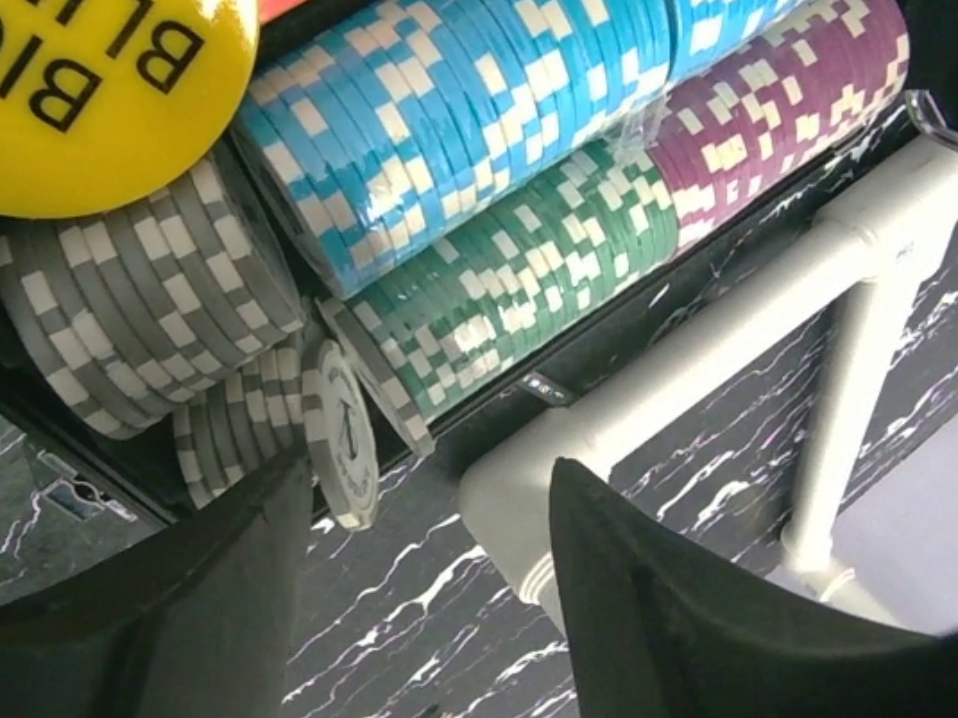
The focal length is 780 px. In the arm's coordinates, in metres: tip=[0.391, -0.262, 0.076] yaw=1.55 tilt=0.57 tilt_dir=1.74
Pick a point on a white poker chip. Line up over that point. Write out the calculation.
White poker chip: at (337, 419)
Where the gripper would land: (401, 443)
Error right in the picture ≈ -0.010 m
Error up in the picture ≈ 0.006 m
Picture right, in the arm's axes = (cos(yaw), sin(yaw)) = (cos(1.55), sin(1.55)) = (0.021, 1.000)
Picture up, in the arm's axes = (-sin(yaw), cos(yaw)) = (-1.000, 0.021)
Move = error right × picture right + error up × picture up = -0.010 × (0.021, 1.000) + 0.006 × (-1.000, 0.021) = (-0.006, -0.010) m
Goal = tip + move = (0.391, -0.262) + (-0.006, -0.010) = (0.385, -0.272) m
Length of the move = √((-0.006)² + (-0.010)²) = 0.012 m
Lined up before moving (within 0.02 m)? 0.012 < 0.02, so yes
